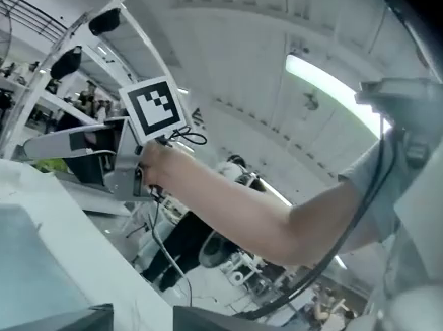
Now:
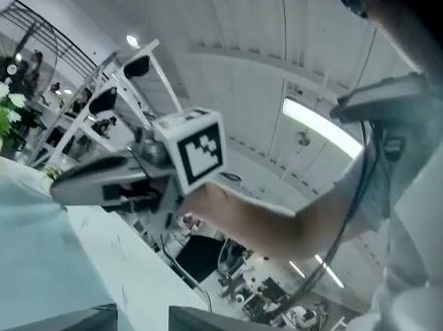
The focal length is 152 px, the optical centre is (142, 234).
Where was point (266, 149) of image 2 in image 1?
[267, 116]
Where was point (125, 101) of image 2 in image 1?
[95, 62]
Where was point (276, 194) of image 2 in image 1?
[278, 167]
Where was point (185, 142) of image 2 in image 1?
moved
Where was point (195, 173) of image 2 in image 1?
moved
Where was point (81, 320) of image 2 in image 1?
on the gripper
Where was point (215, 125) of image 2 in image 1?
moved
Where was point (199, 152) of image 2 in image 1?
moved
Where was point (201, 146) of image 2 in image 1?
moved
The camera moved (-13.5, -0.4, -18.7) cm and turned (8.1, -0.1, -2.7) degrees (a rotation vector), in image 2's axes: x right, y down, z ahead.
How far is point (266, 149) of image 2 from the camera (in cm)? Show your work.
Match in image 1: (267, 116)
Lens distortion: too large to triangulate
Estimated depth ≈ 208.6 cm
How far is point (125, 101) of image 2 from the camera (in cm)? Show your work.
Match in image 1: (95, 62)
Lens distortion: too large to triangulate
Estimated depth ≈ 106.3 cm
